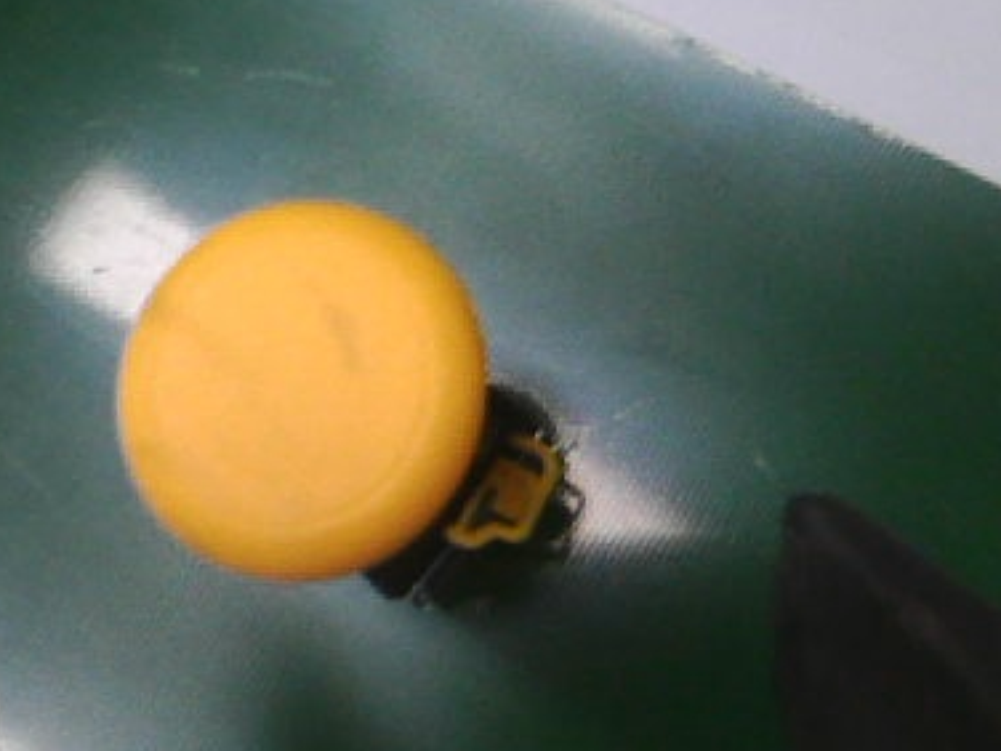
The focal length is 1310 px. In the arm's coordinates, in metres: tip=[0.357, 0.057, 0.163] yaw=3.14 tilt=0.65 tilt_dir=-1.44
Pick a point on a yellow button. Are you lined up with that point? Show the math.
Yellow button: at (302, 395)
Where the gripper would land if it went straight down: (449, 627)
Offset right in the image ≈ -0.009 m
Offset up in the image ≈ 0.021 m
Image right, in the arm's axes = (cos(yaw), sin(yaw)) = (cos(3.14), sin(3.14)) = (-1.000, 0.002)
Image up, in the arm's axes = (-sin(yaw), cos(yaw)) = (-0.002, -1.000)
Move = offset right × image right + offset up × image up = -0.009 × (-1.000, 0.002) + 0.021 × (-0.002, -1.000) = (0.009, -0.021) m
Target = tip + move = (0.357, 0.057) + (0.009, -0.021) = (0.366, 0.036) m
Length of the move = √(0.009² + (-0.021)²) = 0.023 m
Lined up (within 0.02 m)? 0.023 ≥ 0.02, so no
